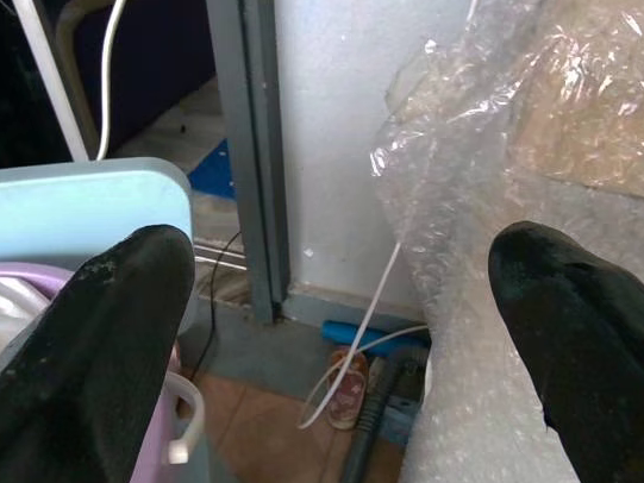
Is the spot at pixel x=393, y=167 located more distant from the camera compared to the spot at pixel x=39, y=86? Yes or no? Answer: no
What's the camera depth reading for the spot at pixel x=474, y=353? Answer: Depth: 20.0 cm.
Could you figure out which of the spot at pixel x=438, y=209 and the spot at pixel x=543, y=388 is farther away? Answer: The spot at pixel x=438, y=209 is the farther one.
How far does the spot at pixel x=611, y=239 lie from the point of view of this shot? Answer: Depth: 14.8 cm.
Report the depth value at the spot at pixel x=289, y=106. Answer: Depth: 79.0 cm.
